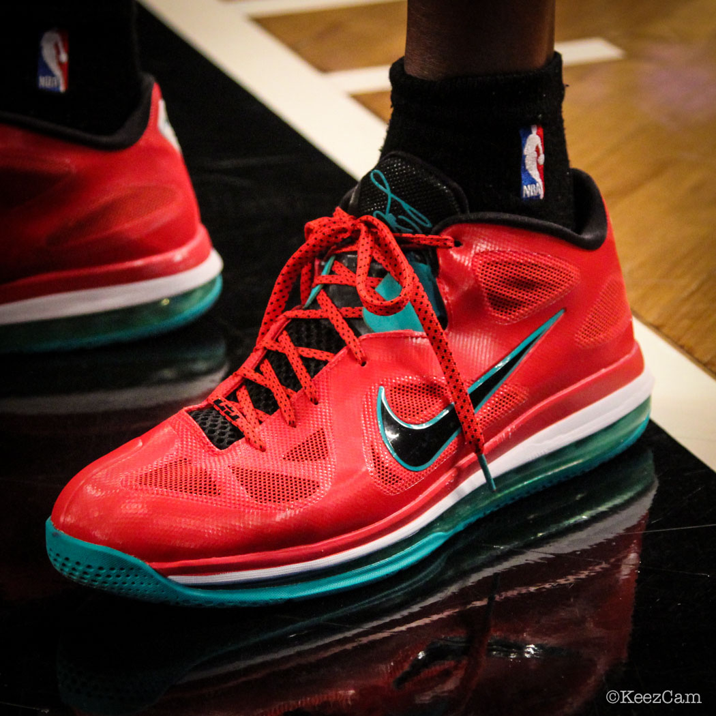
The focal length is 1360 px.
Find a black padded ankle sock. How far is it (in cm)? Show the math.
Location: (489, 137)
Opposite edges: (392, 89), (570, 176)
Span in pixels = √((570 - 392)² + (176 - 89)²) = 198 px
Actual span ≈ 9.1 cm
Distance from the camera = focal length · actual span / span in pixels = 1360 · 9.1 / 198 = 62.5 cm
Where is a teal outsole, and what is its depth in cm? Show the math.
Location: (356, 572)
Opposite edges: (68, 576), (639, 434)
Span in pixels = √((639 - 68)² + (576 - 434)²) = 588 px
Actual span ≈ 26.2 cm
Distance from the camera = focal length · actual span / span in pixels = 1360 · 26.2 / 588 = 60.6 cm
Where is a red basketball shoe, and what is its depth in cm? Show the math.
Location: (374, 403)
Opposite edges: (77, 579), (614, 257)
Span in pixels = √((614 - 77)² + (579 - 257)²) = 626 px
Actual span ≈ 28.5 cm
Distance from the camera = focal length · actual span / span in pixels = 1360 · 28.5 / 626 = 61.9 cm
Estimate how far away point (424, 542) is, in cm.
62.4
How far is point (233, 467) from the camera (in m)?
0.60
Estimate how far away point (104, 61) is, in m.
0.81
